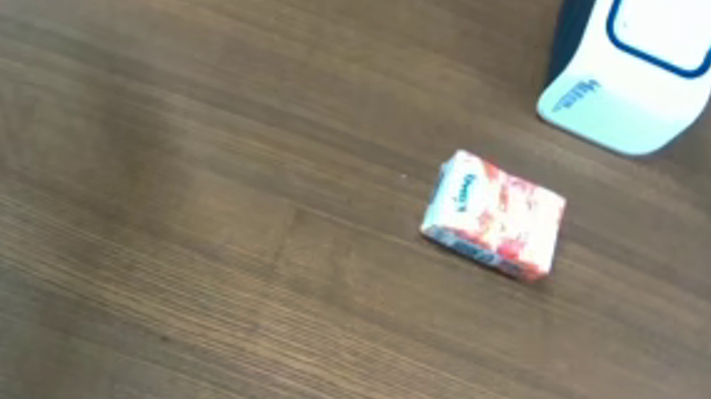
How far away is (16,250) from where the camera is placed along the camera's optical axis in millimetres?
411

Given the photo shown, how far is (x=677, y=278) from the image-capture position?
0.567 metres

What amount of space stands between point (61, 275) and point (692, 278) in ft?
1.320

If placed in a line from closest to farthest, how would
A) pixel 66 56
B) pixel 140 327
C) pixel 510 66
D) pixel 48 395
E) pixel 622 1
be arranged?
1. pixel 48 395
2. pixel 140 327
3. pixel 66 56
4. pixel 622 1
5. pixel 510 66

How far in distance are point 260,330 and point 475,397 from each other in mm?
130

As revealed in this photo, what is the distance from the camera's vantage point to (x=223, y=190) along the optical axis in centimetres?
47.0

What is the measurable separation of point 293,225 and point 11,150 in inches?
6.62

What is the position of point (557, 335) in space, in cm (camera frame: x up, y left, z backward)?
(-8.2, -11.8, -51.7)

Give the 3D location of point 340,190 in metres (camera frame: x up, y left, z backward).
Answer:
(0.005, 0.011, -0.499)

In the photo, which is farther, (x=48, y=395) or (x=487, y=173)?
(x=487, y=173)

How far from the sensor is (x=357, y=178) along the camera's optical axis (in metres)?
0.508

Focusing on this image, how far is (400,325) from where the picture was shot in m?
0.481

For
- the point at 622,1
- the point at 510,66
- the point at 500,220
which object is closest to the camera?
the point at 500,220

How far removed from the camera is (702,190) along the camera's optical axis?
0.603 meters

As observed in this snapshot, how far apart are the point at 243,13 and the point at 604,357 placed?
0.309 meters

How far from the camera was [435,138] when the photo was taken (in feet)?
1.772

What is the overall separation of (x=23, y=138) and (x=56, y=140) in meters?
0.018

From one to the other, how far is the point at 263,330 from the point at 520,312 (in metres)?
0.162

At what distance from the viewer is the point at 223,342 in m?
0.437

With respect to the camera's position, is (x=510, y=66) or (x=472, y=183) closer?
(x=472, y=183)

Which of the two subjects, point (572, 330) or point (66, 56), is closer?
point (66, 56)

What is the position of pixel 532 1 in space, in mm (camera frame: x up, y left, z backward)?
(142, -122, -616)

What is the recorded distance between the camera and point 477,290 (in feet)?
1.669
